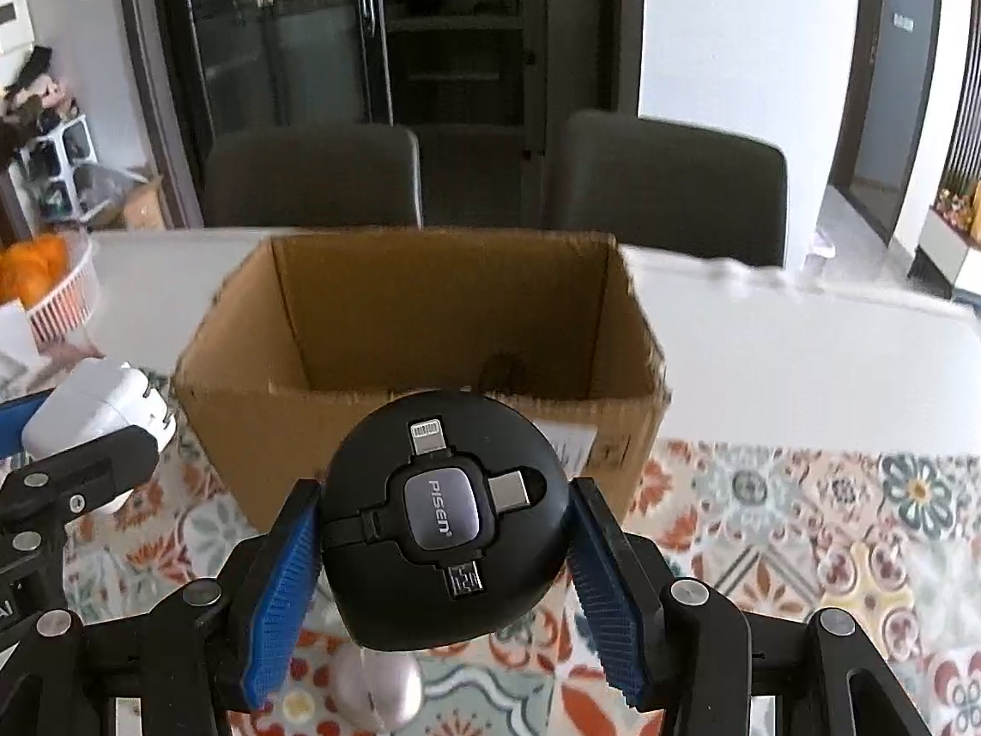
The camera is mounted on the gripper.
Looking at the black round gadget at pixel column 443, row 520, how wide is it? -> 5.0 centimeters
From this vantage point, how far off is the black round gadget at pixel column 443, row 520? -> 9.7 centimeters
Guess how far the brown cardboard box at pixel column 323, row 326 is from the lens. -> 38.3 centimeters
